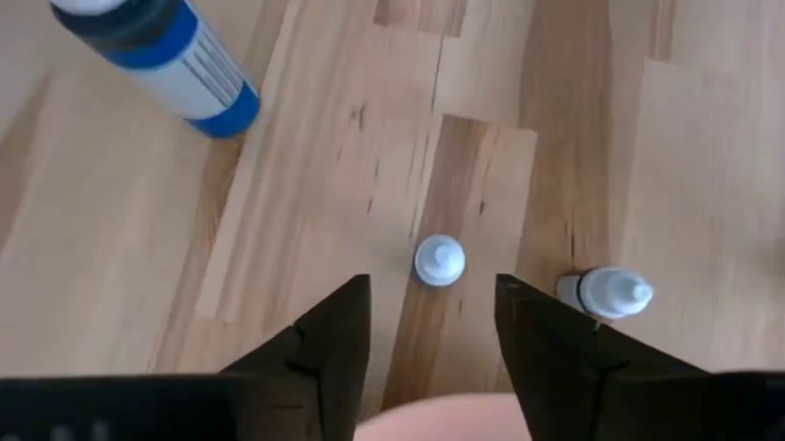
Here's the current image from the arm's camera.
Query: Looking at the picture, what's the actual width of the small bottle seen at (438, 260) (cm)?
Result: 1.9 cm
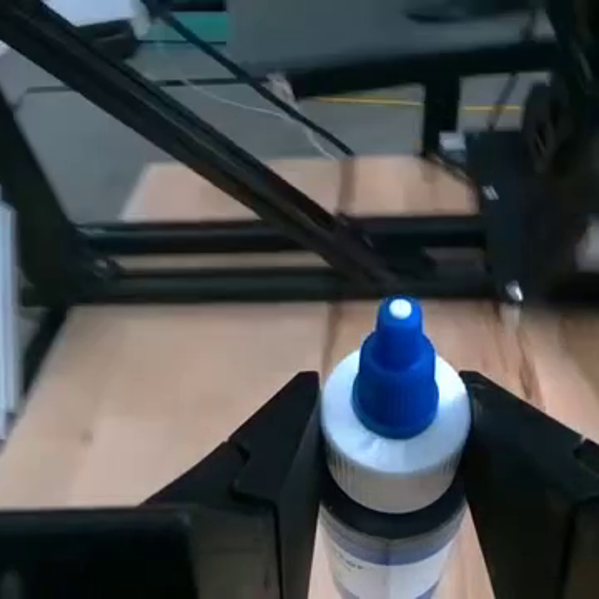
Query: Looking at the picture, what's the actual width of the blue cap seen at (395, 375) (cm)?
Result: 1.2 cm
